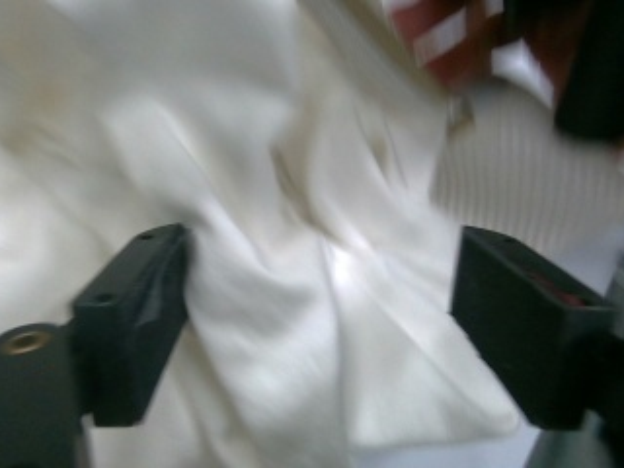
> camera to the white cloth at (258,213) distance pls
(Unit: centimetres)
about 12.4 cm
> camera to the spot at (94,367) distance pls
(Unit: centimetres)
about 6.8 cm
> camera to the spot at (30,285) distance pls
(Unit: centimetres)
about 10.7 cm
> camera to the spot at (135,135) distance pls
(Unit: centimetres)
about 11.2 cm
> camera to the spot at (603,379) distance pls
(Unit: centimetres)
about 6.9 cm
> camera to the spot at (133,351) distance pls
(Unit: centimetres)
about 7.1 cm
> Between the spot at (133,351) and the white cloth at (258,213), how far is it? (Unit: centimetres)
about 6.1 cm
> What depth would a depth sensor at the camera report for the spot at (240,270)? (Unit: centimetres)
about 11.0 cm
